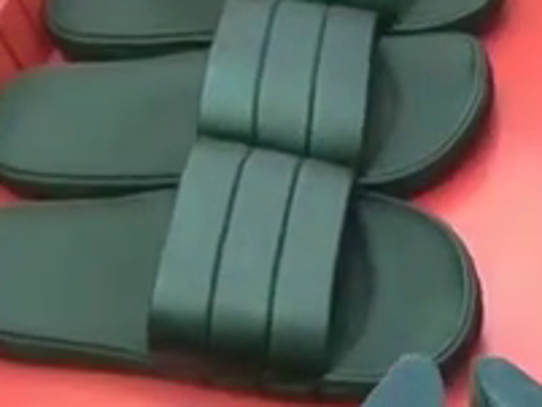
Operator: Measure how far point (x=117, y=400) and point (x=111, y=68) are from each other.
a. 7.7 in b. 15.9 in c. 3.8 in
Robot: a
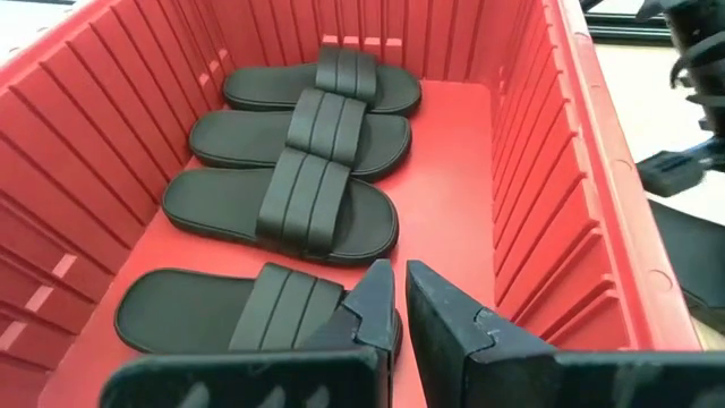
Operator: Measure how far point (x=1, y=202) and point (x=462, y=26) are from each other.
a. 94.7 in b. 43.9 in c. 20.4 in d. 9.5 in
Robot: c
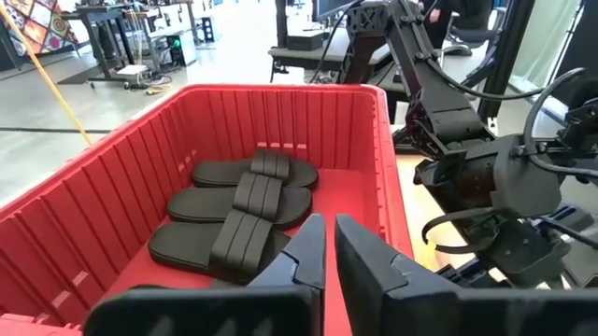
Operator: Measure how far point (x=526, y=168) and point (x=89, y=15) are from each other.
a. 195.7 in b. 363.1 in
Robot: a
